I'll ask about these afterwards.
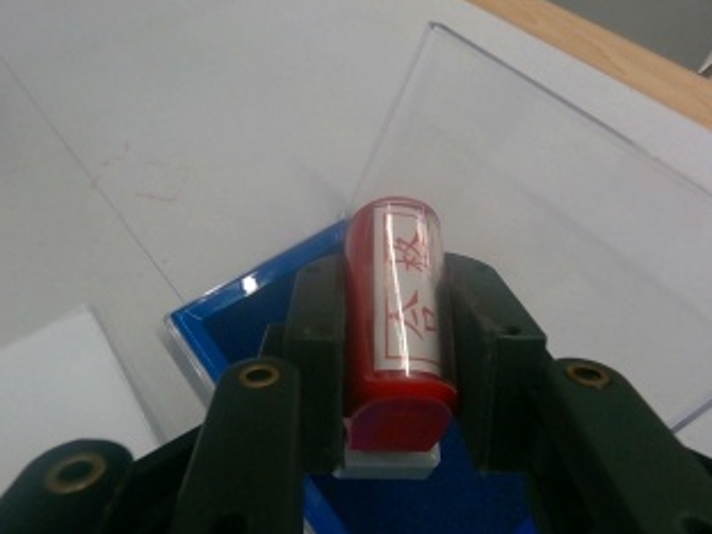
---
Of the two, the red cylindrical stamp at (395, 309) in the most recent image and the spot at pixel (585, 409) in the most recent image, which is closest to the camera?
the spot at pixel (585, 409) in the most recent image
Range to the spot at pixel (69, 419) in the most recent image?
about 16.6 centimeters
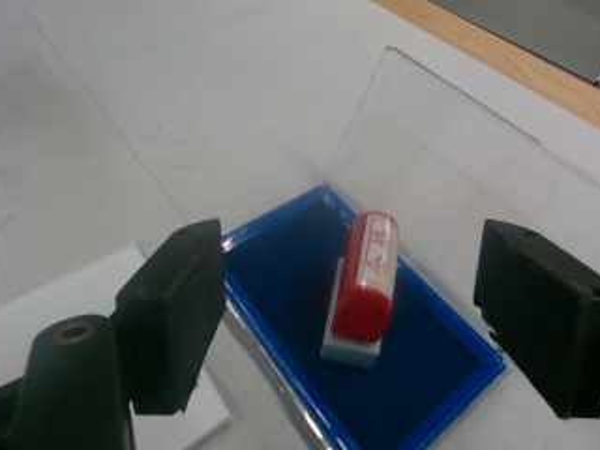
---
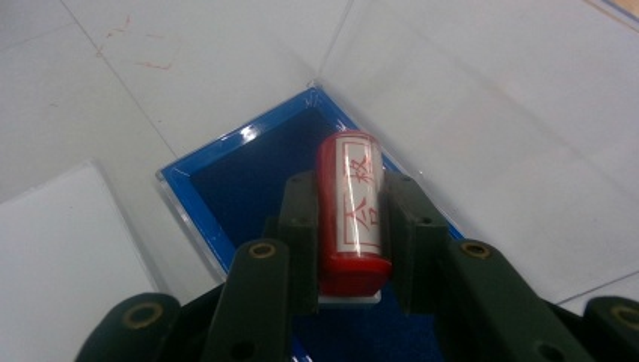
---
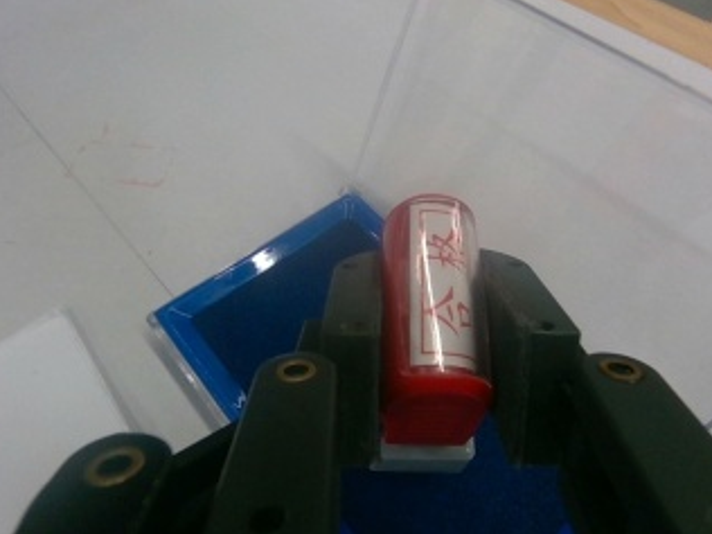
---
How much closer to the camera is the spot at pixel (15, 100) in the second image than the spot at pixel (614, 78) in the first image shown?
5.8 centimeters
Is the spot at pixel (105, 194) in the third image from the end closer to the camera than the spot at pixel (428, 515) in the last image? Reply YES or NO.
NO
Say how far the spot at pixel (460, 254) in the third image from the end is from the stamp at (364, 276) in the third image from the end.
about 10.9 centimeters
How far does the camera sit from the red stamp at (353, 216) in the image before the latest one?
about 8.9 centimeters
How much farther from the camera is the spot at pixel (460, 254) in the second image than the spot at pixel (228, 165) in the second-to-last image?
9.0 centimeters
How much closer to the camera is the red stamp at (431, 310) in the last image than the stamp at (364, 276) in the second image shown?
5.5 centimeters
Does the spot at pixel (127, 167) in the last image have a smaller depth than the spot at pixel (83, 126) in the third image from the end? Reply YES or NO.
YES
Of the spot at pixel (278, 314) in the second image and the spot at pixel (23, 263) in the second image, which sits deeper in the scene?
the spot at pixel (23, 263) in the second image
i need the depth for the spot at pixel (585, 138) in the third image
about 18.2 centimeters
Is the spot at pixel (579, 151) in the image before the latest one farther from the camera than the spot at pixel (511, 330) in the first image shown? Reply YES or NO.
YES
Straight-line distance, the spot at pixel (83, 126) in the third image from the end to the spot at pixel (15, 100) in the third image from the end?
about 6.0 centimeters
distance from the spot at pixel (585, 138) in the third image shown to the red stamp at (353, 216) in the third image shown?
about 17.1 centimeters
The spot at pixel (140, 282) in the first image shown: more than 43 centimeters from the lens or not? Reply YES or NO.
NO
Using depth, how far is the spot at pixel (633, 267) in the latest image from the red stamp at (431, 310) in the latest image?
about 13.7 centimeters
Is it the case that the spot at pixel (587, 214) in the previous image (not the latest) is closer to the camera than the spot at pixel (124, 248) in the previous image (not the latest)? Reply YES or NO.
NO
